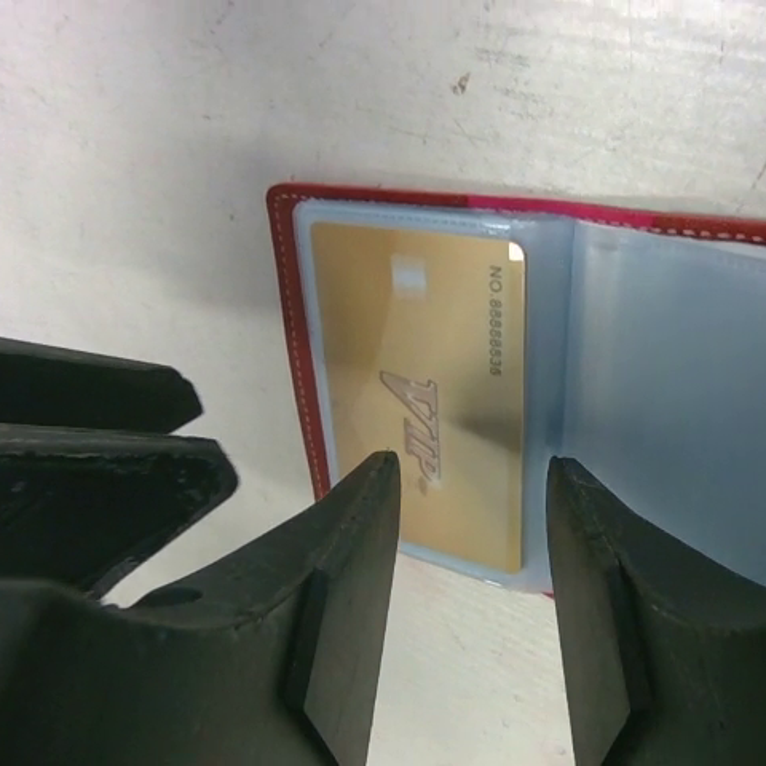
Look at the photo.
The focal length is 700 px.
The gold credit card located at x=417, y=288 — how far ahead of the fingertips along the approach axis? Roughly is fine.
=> 3cm
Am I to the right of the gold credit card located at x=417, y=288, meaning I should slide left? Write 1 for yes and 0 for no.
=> 1
